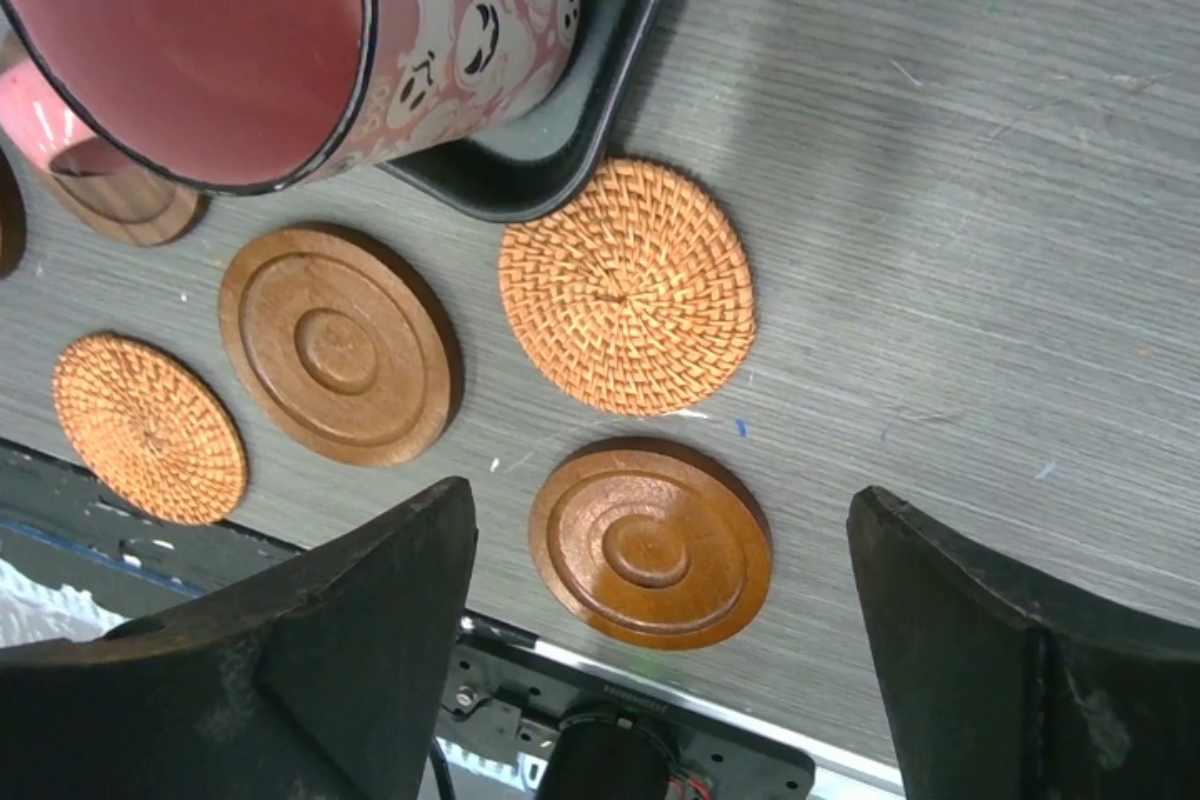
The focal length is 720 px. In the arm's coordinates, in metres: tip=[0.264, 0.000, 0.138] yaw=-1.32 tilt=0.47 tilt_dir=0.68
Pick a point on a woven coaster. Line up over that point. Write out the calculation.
Woven coaster: pixel (622, 274)
Spot straight below the gripper: (737, 313)
Gap right in the image ≈ -0.044 m
Gap up in the image ≈ 0.011 m
Image right, in the arm's axes = (cos(yaw), sin(yaw)) = (cos(-1.32), sin(-1.32)) = (0.248, -0.969)
Image up, in the arm's axes = (-sin(yaw), cos(yaw)) = (0.969, 0.248)
Move = gap right * image right + gap up * image up = -0.044 * (0.248, -0.969) + 0.011 * (0.969, 0.248) = (0.000, 0.045) m
Goal = tip + move = (0.264, 0.000) + (0.000, 0.045) = (0.264, 0.045) m
Length of the move = sqrt(0.000^2 + 0.045^2) = 0.045 m
Lined up before the move (within 0.02 m)? 0.045 >= 0.02, so no
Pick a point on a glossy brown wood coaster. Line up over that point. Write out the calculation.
Glossy brown wood coaster: pixel (135, 207)
Spot straight below the gripper: (737, 313)
Gap right in the image ≈ -0.253 m
Gap up in the image ≈ 0.028 m
Image right, in the arm's axes = (cos(yaw), sin(yaw)) = (cos(-1.32), sin(-1.32)) = (0.248, -0.969)
Image up, in the arm's axes = (-sin(yaw), cos(yaw)) = (0.969, 0.248)
Move = gap right * image right + gap up * image up = -0.253 * (0.248, -0.969) + 0.028 * (0.969, 0.248) = (-0.036, 0.252) m
Goal = tip + move = (0.264, 0.000) + (-0.036, 0.252) = (0.228, 0.252) m
Length of the move = sqrt((-0.036)^2 + 0.252^2) = 0.255 m
Lined up before the move (within 0.02 m)? 0.255 >= 0.02, so no
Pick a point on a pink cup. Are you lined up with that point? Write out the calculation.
Pink cup: pixel (254, 95)
Spot straight below the gripper: (737, 313)
Gap right in the image ≈ -0.086 m
Gap up in the image ≈ 0.075 m
Image right, in the arm's axes = (cos(yaw), sin(yaw)) = (cos(-1.32), sin(-1.32)) = (0.248, -0.969)
Image up, in the arm's axes = (-sin(yaw), cos(yaw)) = (0.969, 0.248)
Move = gap right * image right + gap up * image up = -0.086 * (0.248, -0.969) + 0.075 * (0.969, 0.248) = (0.051, 0.102) m
Goal = tip + move = (0.264, 0.000) + (0.051, 0.102) = (0.315, 0.102) m
Length of the move = sqrt(0.051^2 + 0.102^2) = 0.114 m
Lined up (within 0.02 m)? 0.114 >= 0.02, so no
